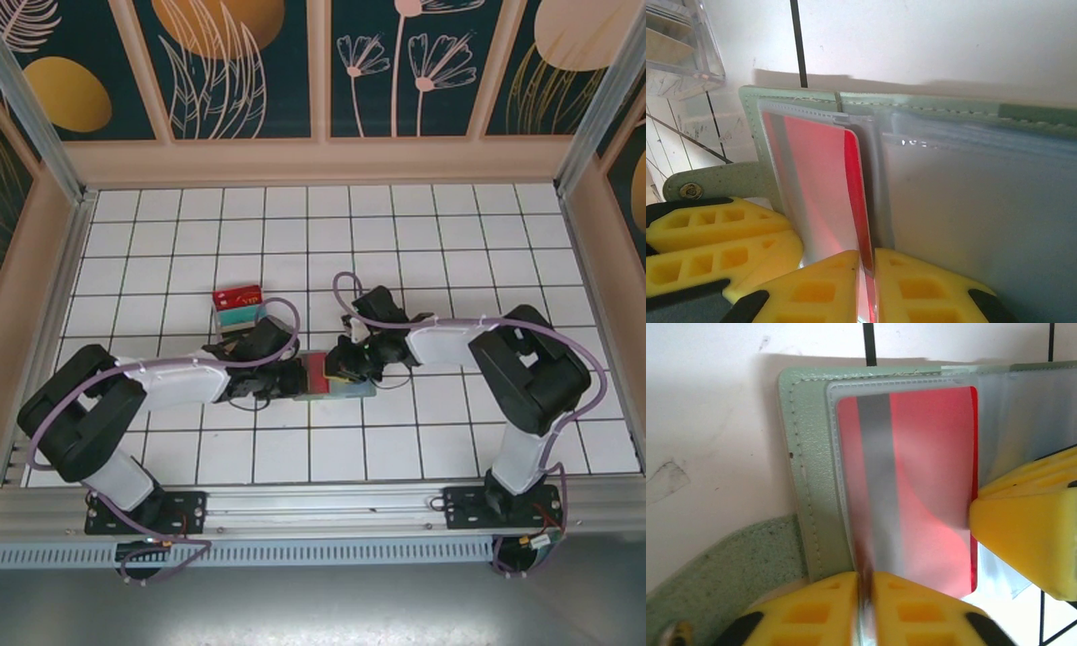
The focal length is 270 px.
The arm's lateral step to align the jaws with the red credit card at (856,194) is 0.4 centimetres left.
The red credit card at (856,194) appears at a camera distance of 8.5 centimetres.
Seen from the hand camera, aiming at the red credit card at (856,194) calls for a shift up.
